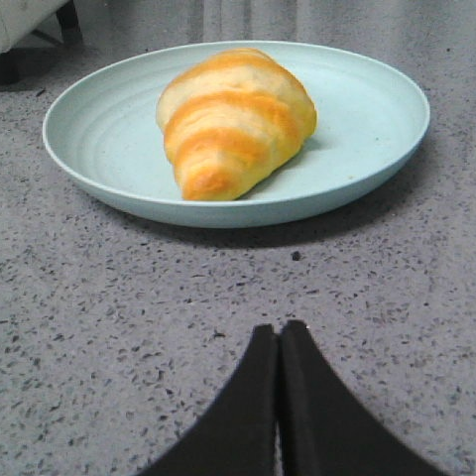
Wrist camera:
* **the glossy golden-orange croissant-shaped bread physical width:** 77 mm
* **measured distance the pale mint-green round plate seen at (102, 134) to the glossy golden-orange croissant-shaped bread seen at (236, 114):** 99 mm
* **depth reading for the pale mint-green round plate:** 282 mm
